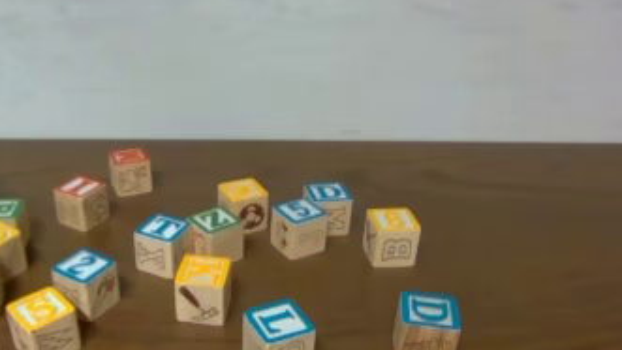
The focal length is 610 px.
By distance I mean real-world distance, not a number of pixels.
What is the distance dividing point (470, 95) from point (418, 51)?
0.072 m

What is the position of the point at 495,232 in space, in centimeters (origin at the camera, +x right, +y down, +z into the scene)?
(13.8, 4.5, 49.7)

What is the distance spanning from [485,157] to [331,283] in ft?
0.896

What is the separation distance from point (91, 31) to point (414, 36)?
30.4cm

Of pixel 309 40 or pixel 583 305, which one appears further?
pixel 309 40

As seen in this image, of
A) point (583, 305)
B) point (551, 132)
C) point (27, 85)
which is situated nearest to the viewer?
point (583, 305)

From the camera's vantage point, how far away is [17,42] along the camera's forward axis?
56.0 centimetres

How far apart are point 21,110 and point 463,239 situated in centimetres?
43.5

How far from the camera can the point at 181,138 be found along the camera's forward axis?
0.624m

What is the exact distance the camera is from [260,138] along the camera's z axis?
63.5 cm

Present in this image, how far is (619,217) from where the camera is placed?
533 millimetres

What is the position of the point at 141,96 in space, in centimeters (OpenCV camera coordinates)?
(-16.9, -7.8, 60.0)

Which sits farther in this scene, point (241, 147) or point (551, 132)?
point (551, 132)

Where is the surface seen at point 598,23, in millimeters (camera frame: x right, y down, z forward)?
(257, -136, 626)

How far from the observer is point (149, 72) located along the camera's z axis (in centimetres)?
59.0

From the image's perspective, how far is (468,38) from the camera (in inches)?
24.27

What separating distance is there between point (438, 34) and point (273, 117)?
171 millimetres

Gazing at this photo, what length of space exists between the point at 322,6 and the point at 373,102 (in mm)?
108

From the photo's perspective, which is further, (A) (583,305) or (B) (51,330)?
(A) (583,305)

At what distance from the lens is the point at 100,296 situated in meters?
0.359

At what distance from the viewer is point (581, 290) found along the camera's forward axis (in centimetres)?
43.5

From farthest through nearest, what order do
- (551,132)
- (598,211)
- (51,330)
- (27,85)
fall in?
(551,132)
(27,85)
(598,211)
(51,330)

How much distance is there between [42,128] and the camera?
0.599m
